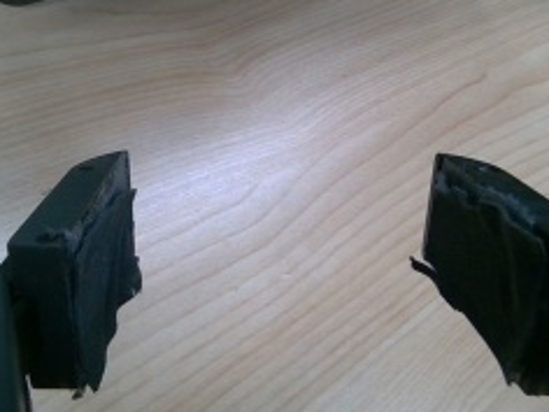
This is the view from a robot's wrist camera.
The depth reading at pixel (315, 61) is 9.1 in.
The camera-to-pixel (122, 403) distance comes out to 6.1 in.
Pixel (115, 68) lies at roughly 7.4 in from the camera.
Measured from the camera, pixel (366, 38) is 9.9 in away.
